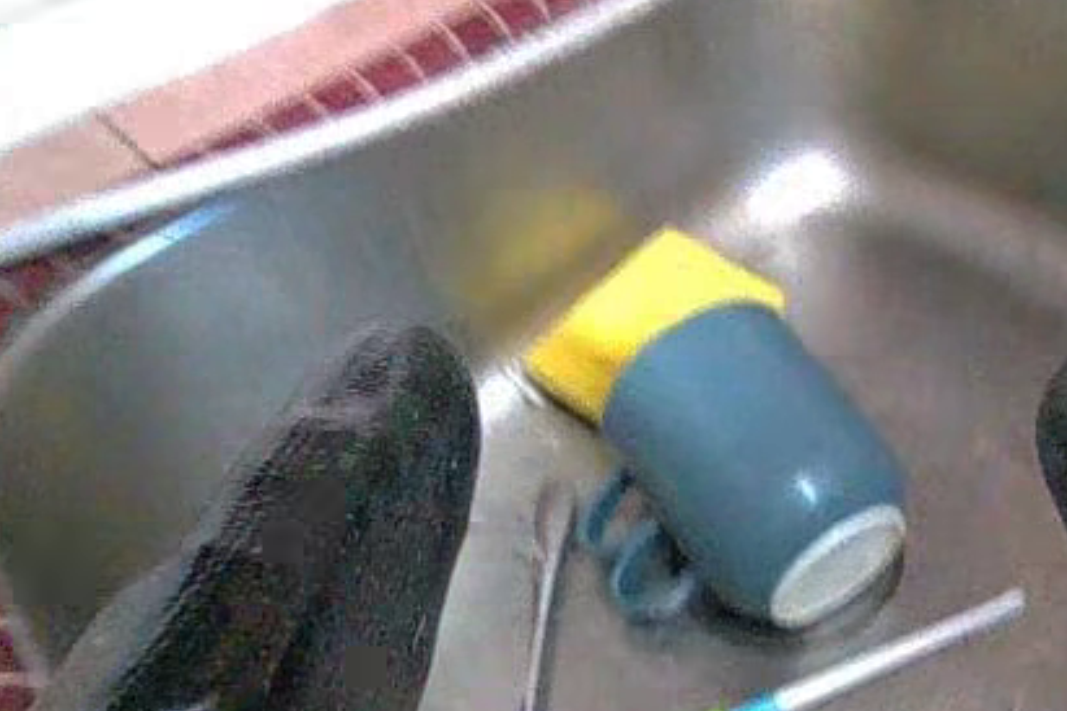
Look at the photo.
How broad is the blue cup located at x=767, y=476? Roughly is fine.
approx. 4 inches
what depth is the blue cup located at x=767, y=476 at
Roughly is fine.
approx. 14 inches
